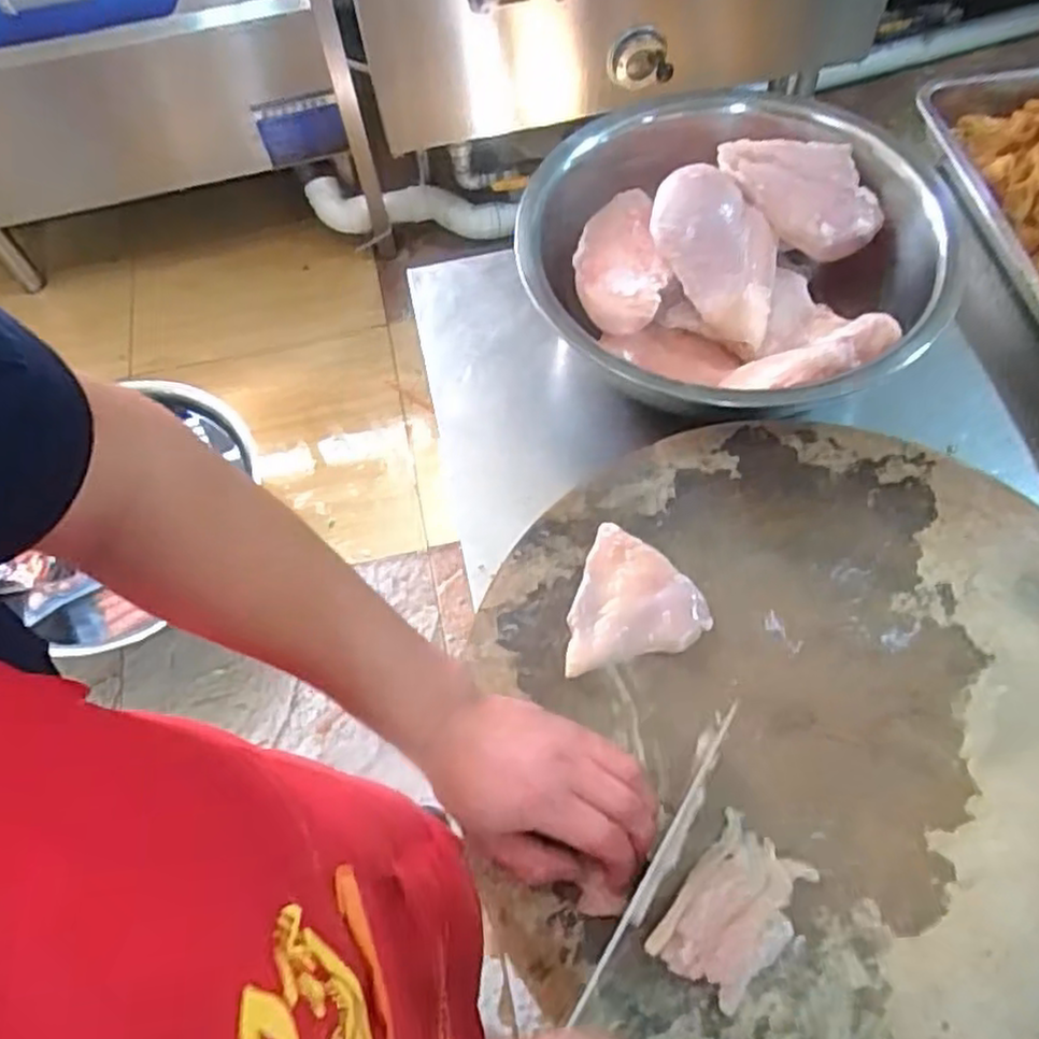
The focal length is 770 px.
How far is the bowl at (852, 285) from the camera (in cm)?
67.6
